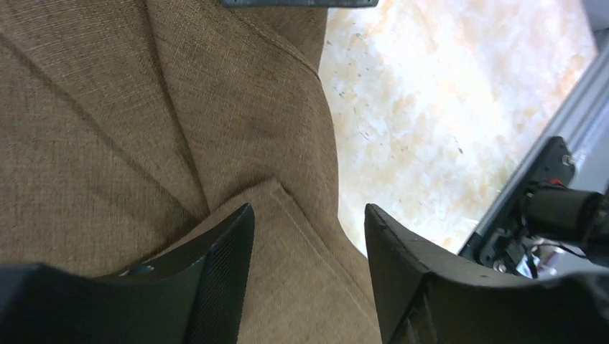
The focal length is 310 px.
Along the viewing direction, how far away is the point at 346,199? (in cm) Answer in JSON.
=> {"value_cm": 26.7}
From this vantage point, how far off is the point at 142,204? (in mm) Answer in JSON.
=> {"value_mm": 199}
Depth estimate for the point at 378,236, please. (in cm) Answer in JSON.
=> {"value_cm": 11.7}
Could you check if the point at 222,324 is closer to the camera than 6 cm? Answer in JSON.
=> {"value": false}
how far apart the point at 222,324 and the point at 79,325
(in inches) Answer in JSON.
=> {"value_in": 2.3}
